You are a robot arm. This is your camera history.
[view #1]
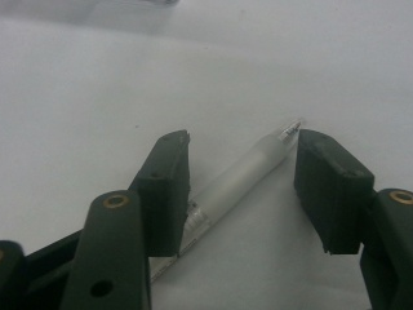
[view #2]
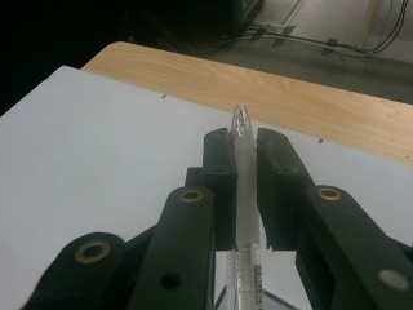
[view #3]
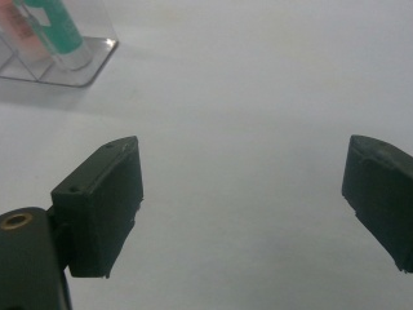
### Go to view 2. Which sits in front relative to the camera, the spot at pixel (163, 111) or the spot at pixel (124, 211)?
spot at pixel (124, 211)

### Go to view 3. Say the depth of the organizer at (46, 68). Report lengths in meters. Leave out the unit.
0.208

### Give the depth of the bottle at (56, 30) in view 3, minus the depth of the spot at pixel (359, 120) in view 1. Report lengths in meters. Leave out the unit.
0.063

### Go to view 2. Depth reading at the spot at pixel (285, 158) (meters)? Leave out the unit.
0.085

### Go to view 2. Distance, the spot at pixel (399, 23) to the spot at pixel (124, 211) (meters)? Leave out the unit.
1.713

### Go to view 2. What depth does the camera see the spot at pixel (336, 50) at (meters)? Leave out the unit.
1.371

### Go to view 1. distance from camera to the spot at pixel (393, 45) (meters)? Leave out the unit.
0.132

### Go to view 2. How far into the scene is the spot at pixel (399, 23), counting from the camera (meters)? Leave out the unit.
1.387

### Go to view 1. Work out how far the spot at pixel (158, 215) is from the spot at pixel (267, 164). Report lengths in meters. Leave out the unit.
0.051

